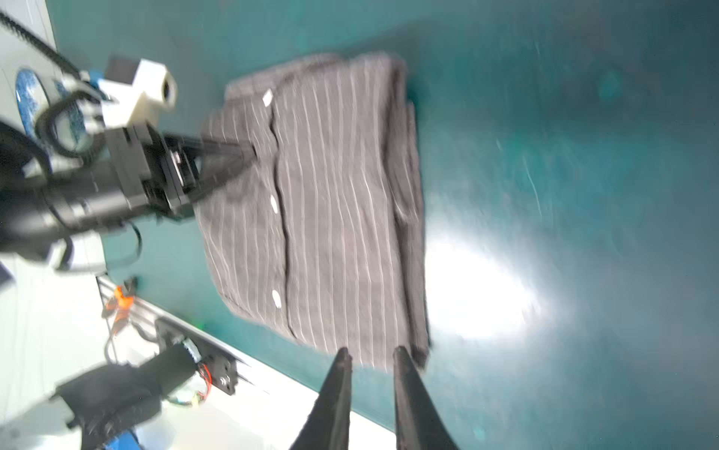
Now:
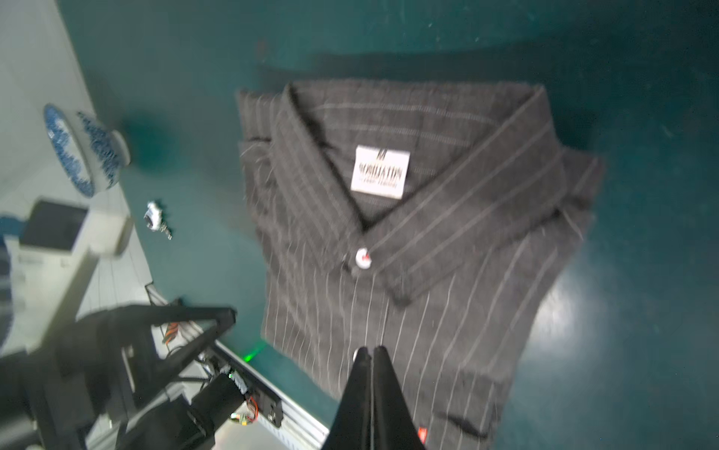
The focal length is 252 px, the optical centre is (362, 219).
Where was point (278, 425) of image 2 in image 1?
[232, 392]
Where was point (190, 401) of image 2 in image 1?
[137, 366]
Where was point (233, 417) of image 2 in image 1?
[188, 399]
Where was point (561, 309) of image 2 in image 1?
[442, 148]
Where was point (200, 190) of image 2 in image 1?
hidden
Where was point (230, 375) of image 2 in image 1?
[184, 343]
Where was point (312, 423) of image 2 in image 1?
[270, 373]
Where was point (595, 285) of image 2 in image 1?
[458, 119]
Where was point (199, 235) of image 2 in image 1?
hidden
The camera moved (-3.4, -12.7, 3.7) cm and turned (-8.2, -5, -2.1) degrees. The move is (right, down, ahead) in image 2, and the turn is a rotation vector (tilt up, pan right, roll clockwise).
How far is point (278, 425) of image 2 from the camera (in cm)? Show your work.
In image 1: (232, 392)
Lens distortion: small, but non-square pixels can throw off triangulation
Depth ≈ 41.8 cm
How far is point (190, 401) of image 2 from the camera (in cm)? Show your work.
In image 1: (137, 366)
Lens distortion: small, but non-square pixels can throw off triangulation
Depth ≈ 38.9 cm
